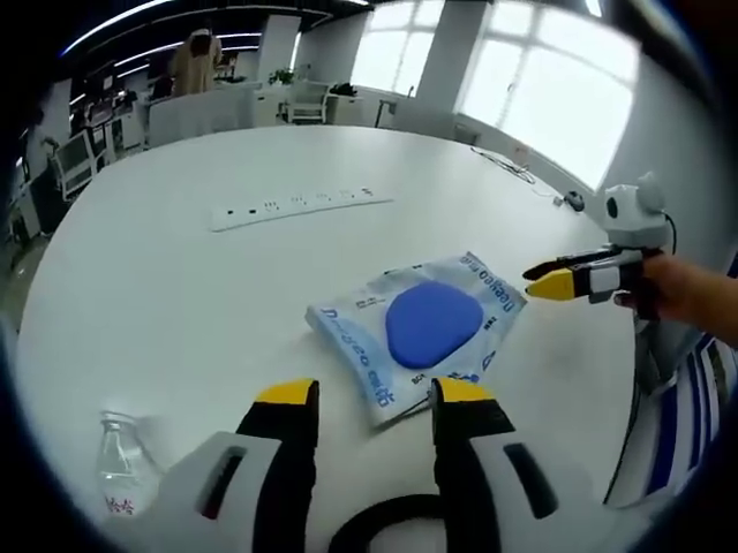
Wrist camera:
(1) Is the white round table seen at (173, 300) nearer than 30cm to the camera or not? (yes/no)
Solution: yes
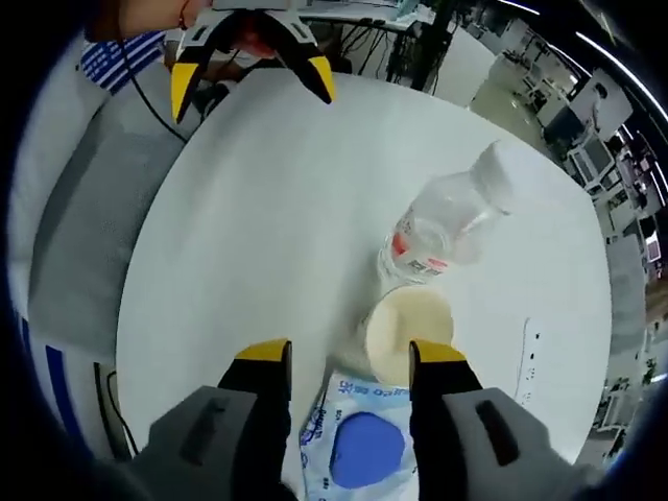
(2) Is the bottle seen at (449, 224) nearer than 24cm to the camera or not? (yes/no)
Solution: yes
